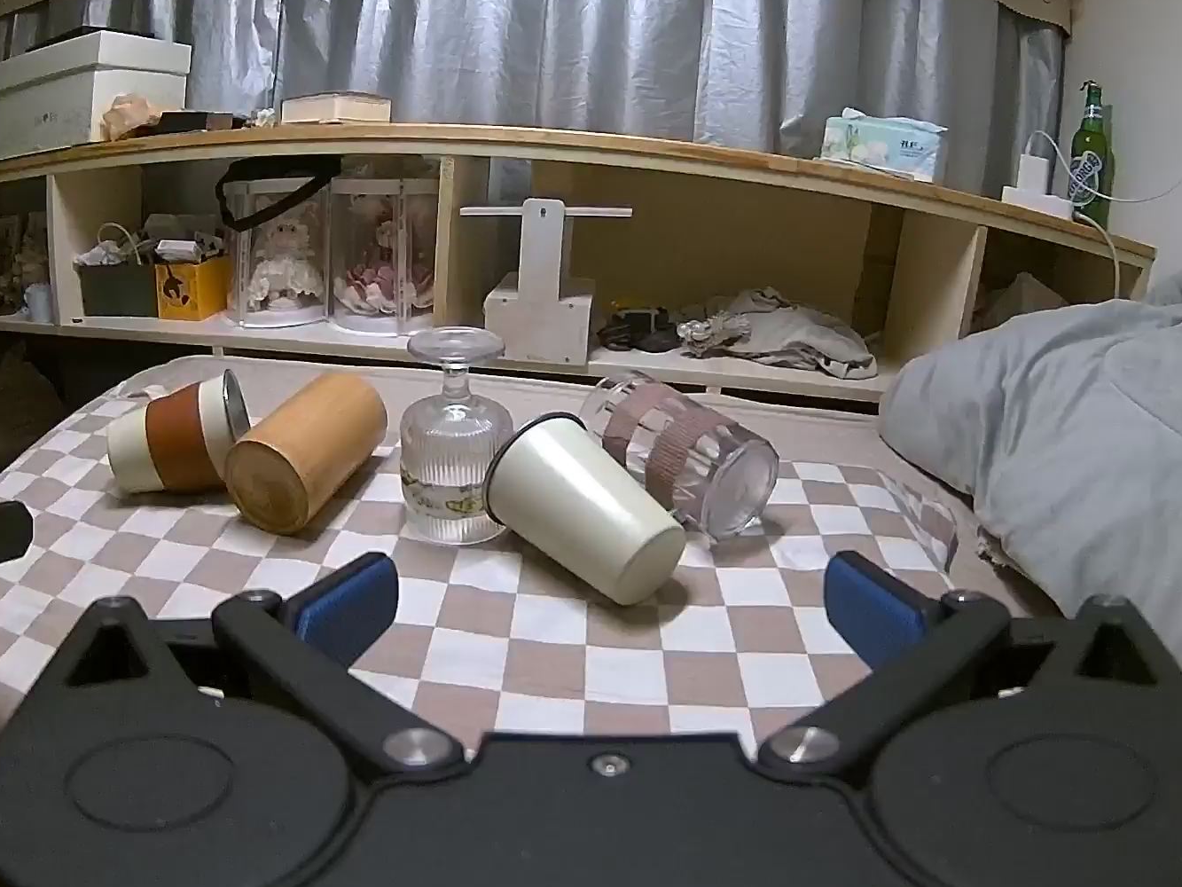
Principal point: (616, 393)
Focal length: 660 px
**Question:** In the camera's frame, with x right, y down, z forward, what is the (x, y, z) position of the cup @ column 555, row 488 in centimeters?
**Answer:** [-3.5, 5.4, 36.2]

